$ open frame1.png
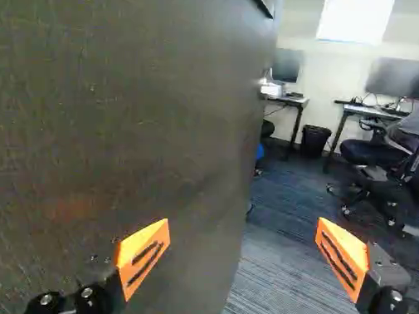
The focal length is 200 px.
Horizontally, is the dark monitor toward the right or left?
Right.

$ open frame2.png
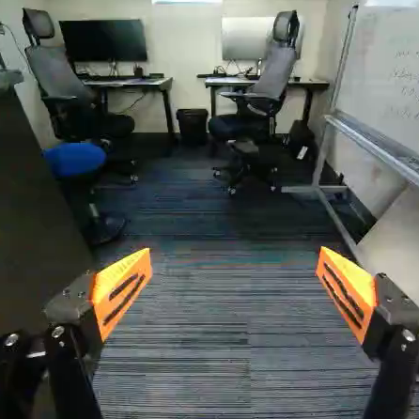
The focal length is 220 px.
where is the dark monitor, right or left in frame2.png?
Left.

